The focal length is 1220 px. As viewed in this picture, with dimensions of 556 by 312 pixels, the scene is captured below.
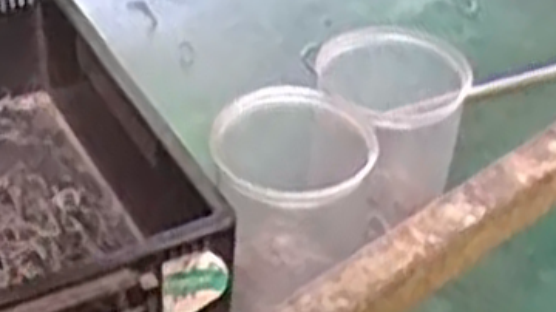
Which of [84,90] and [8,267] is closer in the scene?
[8,267]

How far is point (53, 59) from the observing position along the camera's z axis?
0.96 m

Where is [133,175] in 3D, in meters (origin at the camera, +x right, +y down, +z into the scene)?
(-0.107, 0.014, 0.900)

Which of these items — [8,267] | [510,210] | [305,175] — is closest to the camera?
[510,210]

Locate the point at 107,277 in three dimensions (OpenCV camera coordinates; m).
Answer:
(-0.099, 0.070, 0.700)

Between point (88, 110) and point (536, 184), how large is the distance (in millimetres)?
383

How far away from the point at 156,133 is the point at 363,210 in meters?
0.17

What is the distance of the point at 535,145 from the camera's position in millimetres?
725

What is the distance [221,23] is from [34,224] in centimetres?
38.6

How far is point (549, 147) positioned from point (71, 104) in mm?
403

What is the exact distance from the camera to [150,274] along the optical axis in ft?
2.38

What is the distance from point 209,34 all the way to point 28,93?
0.632 ft

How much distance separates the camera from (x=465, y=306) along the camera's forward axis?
84.2cm

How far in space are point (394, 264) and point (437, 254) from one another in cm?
2.4

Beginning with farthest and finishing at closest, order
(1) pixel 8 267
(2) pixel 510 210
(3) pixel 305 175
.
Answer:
1. (3) pixel 305 175
2. (1) pixel 8 267
3. (2) pixel 510 210

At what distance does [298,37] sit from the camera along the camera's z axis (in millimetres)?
1119

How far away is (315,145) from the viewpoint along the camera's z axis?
0.88m

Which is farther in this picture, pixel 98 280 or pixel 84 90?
pixel 84 90

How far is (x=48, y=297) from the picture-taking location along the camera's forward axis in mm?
690

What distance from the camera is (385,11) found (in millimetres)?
1167

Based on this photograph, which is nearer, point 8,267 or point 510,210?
point 510,210

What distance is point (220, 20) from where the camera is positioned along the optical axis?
113.1 cm

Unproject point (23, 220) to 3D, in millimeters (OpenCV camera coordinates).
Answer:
(-168, 42, 793)
